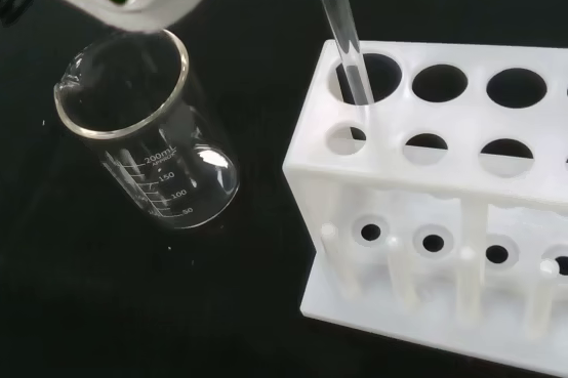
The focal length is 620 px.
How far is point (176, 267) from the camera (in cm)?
34.2
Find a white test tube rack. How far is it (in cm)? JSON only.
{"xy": [445, 186], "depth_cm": 22.8}
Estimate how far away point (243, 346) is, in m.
0.307
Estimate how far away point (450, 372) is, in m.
0.274
